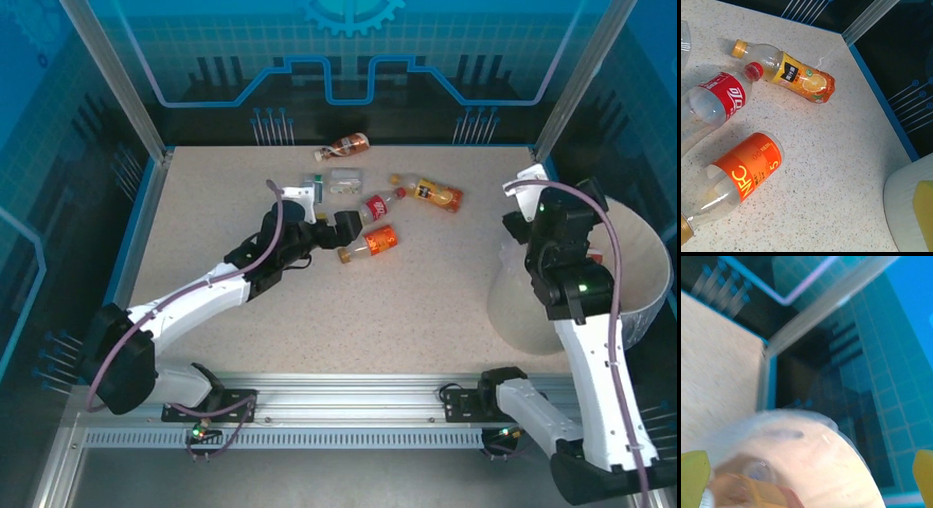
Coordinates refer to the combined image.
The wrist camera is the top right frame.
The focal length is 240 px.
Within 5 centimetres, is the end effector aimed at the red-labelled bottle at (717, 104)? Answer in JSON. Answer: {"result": false}
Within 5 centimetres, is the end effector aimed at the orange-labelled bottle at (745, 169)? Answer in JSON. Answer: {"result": false}
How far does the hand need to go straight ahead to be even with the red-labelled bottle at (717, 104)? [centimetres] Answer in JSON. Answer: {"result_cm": 19.5}
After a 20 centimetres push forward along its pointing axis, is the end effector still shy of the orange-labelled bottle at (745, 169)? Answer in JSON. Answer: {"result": false}
